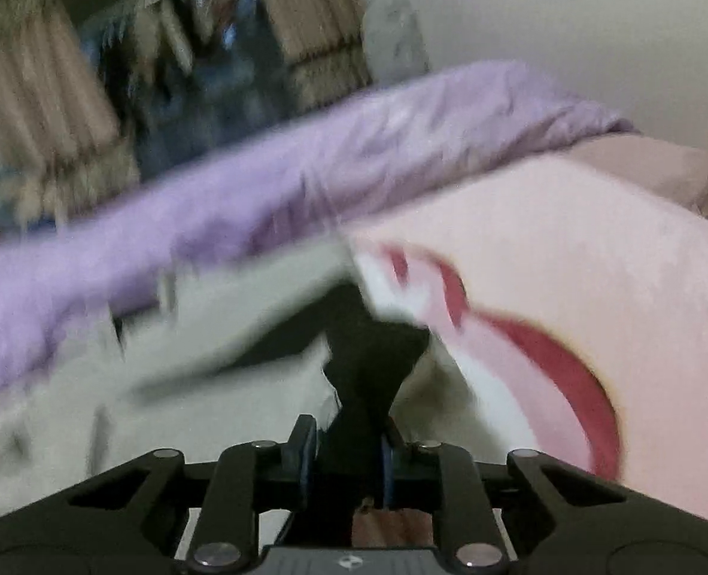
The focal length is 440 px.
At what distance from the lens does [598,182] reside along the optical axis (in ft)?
1.62

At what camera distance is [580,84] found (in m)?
1.28

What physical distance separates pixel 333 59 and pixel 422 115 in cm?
193.1

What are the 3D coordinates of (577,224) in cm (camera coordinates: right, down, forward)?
(23.5, -7.0, 42.8)

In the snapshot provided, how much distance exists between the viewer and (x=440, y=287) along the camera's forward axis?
414 mm

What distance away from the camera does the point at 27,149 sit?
198.5cm

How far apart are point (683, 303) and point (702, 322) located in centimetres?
2.6

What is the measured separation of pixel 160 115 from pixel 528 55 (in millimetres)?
2525

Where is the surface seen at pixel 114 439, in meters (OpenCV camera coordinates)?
(-0.225, 0.139, 0.356)

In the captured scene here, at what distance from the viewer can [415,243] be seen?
510 mm

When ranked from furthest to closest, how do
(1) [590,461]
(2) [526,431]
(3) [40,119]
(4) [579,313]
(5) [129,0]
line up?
(5) [129,0], (3) [40,119], (4) [579,313], (2) [526,431], (1) [590,461]

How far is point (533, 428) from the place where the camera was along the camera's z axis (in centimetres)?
24.7

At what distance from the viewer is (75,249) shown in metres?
0.85

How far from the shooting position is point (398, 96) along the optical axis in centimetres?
83.7

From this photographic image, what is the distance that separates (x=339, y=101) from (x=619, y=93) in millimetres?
1691

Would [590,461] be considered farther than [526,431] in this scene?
No

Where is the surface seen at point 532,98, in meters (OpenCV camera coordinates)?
(0.353, -0.381, 0.785)

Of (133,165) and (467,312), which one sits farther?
(133,165)

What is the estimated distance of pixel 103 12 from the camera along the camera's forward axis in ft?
7.50

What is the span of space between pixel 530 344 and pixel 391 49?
7.897 feet

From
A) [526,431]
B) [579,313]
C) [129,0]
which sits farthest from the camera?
[129,0]

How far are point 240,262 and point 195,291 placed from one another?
105 mm

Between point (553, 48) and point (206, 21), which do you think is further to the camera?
point (206, 21)
